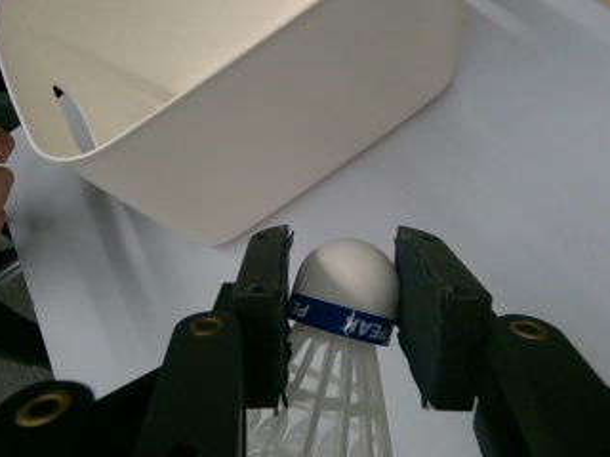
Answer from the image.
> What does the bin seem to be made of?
The bin seems to be made of smooth plastic.
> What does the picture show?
A black gripper holds a white shuttlecock with a blue band over a white surface, next to an off-white bin.
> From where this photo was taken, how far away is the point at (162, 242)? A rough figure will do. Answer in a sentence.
From the look of it, the point at (162, 242) is 334 millimeters from the camera.
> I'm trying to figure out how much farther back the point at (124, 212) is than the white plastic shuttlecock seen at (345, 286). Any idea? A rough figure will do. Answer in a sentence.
The distance from the camera to the point at (124, 212) minus the distance to the white plastic shuttlecock seen at (345, 286) comes out to 272 millimeters.
